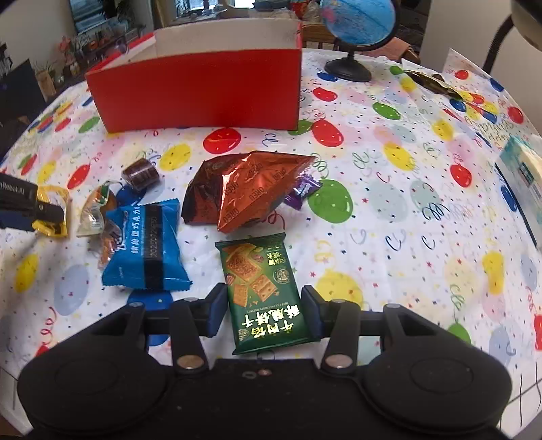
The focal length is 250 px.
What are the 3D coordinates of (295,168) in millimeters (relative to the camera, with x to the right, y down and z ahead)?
(21, -44, 174)

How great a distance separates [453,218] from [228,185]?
23.7 cm

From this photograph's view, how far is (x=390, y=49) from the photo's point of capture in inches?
24.29

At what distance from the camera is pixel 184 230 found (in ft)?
0.704

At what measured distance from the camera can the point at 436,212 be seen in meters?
0.225

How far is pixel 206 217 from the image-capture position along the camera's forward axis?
0.685ft

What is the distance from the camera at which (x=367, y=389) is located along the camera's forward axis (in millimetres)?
45

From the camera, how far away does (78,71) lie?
190.9 centimetres

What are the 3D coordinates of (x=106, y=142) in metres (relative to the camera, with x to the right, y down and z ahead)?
(-0.233, -0.128, 0.299)

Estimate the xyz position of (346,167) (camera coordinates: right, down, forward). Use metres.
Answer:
(0.087, -0.068, 0.258)

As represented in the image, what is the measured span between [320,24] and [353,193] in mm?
798

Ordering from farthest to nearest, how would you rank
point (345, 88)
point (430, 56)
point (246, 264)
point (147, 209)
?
point (430, 56), point (345, 88), point (147, 209), point (246, 264)

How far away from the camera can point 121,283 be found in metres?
0.168

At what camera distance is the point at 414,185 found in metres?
0.246

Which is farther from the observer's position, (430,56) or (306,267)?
(430,56)

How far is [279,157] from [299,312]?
106 mm

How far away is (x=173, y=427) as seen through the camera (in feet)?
0.114

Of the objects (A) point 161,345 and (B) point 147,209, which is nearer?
(A) point 161,345

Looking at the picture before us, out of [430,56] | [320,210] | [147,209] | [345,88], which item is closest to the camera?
[147,209]

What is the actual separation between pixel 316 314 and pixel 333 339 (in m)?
0.035

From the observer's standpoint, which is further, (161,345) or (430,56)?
(430,56)

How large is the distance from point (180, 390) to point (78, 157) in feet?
1.248

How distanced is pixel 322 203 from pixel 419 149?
0.183 m
